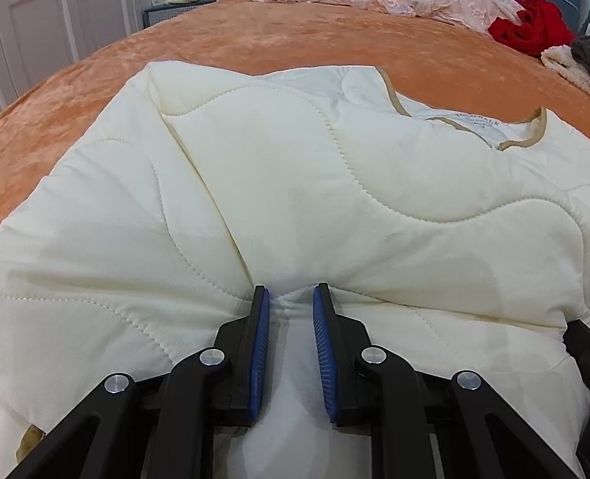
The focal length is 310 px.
The orange bedspread near (238,38) is farther from the camera than the cream quilted jacket near (289,185) by 302 millimeters.
Depth-wise, of the point at (411,30) and the point at (551,154), the nearer is the point at (551,154).
Comparing how far the point at (60,18) and the point at (312,101) are from the camera, the nearer is the point at (312,101).
The distance from the camera to the point at (129,301) is 95 millimeters.
